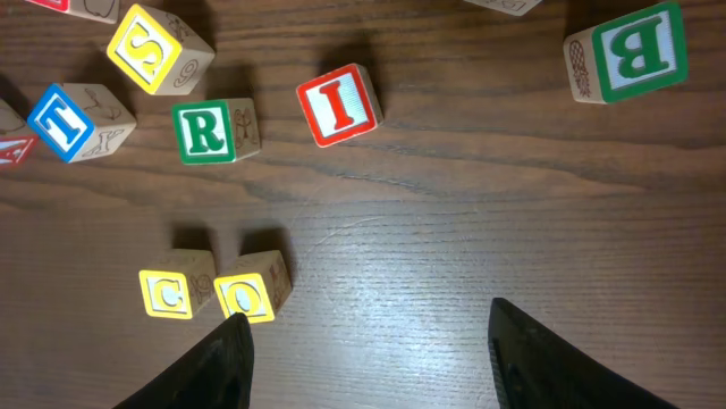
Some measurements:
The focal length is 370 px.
1. Starting from the current fingertip position, how should the arm move in the gripper frame to reach the red-lettered cube at <18, 138>?
A) left 8.0 inches; up 0.6 inches; forward 5.4 inches
B) right 8.0 inches; up 0.6 inches; forward 5.4 inches
A) left 8.0 inches; up 0.6 inches; forward 5.4 inches
